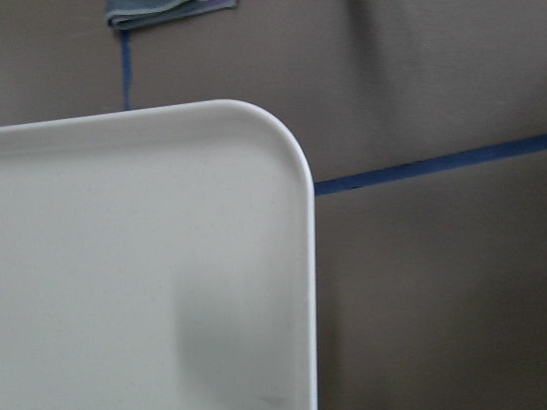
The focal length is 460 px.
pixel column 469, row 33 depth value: 323 mm
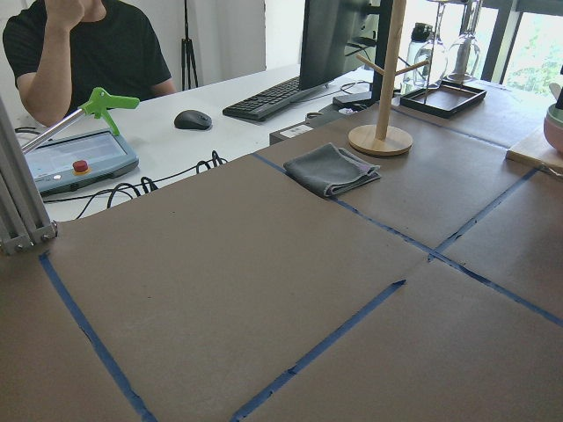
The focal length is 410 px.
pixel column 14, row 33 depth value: 1150 mm
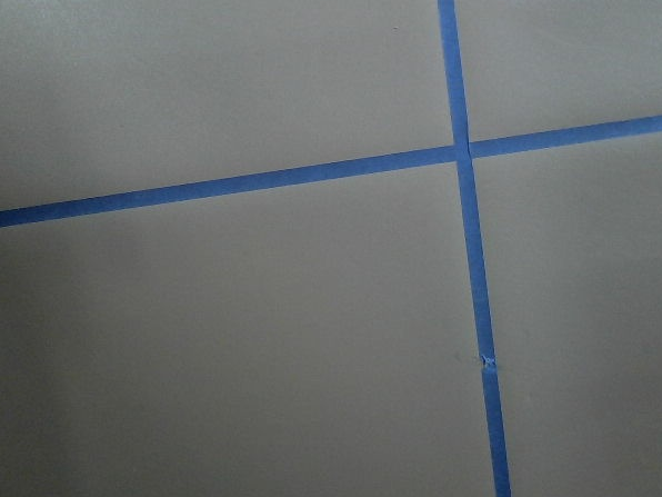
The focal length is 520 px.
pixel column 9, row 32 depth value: 319 mm
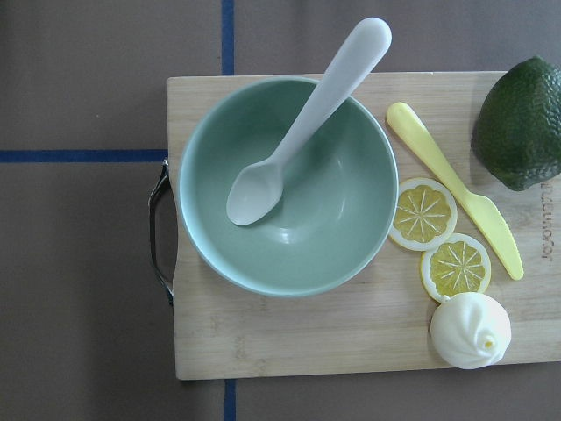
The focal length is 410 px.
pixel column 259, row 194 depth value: 284 mm
